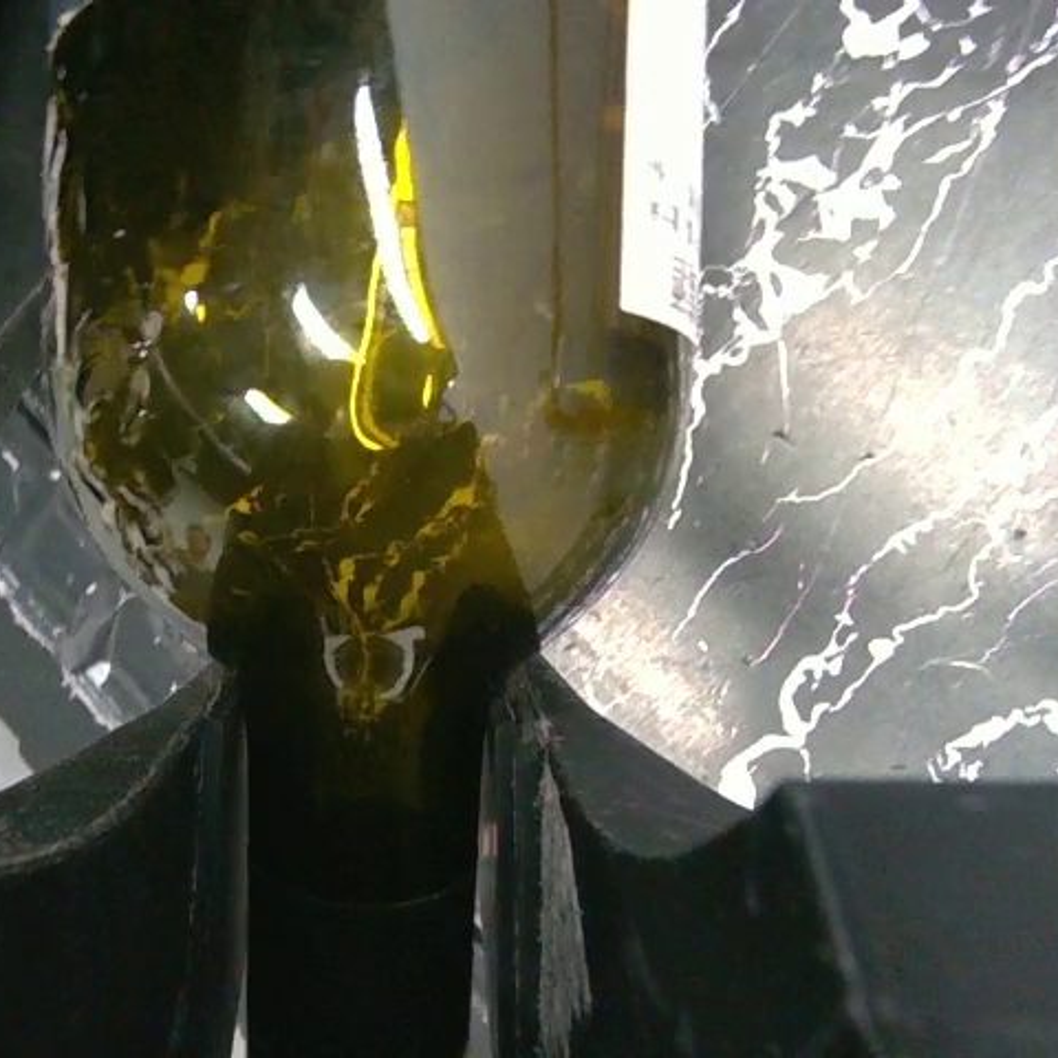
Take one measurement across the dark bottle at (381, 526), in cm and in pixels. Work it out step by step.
True span ≈ 6.6 cm
Opposite edges: (91, 526), (644, 526)
Span in the image = 644 − 91 = 553 px
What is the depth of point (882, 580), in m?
0.315
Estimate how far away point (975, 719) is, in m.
0.308
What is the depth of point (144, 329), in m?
0.100
